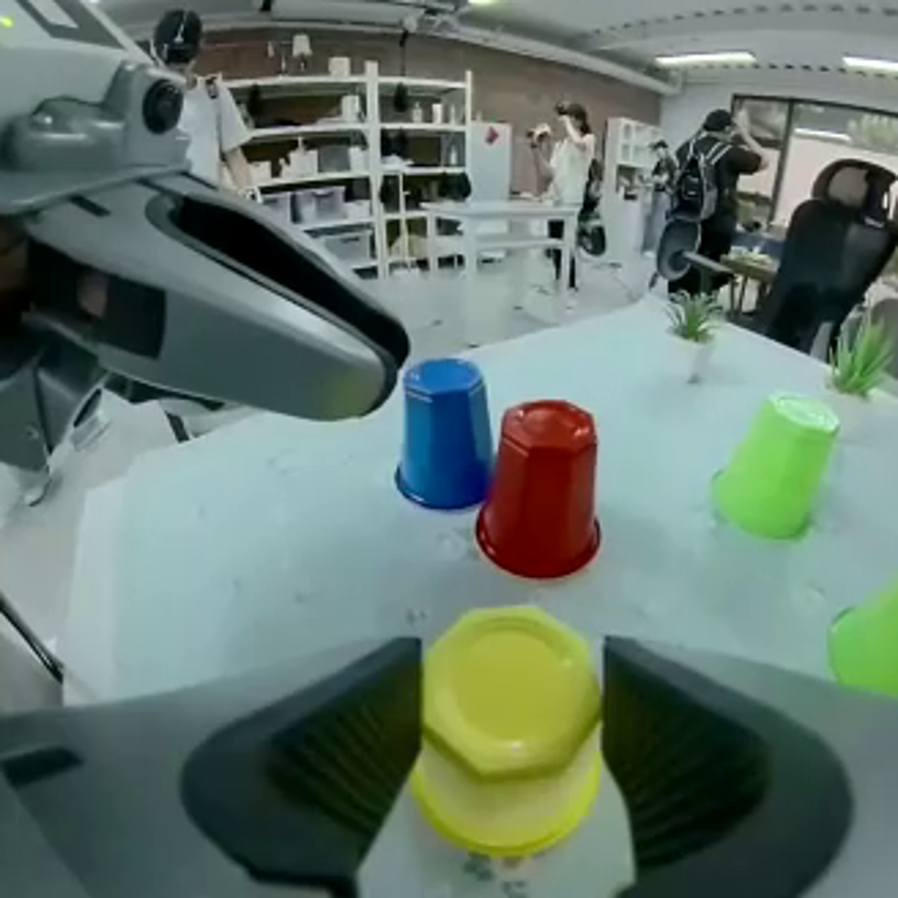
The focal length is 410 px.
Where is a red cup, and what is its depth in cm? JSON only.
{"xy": [540, 529], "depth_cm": 20.3}
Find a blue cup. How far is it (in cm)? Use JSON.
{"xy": [447, 444], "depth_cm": 23.4}
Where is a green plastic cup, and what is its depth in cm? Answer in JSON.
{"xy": [770, 480], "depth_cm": 22.6}
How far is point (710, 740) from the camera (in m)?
0.065
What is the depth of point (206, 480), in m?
0.266
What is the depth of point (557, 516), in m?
0.200
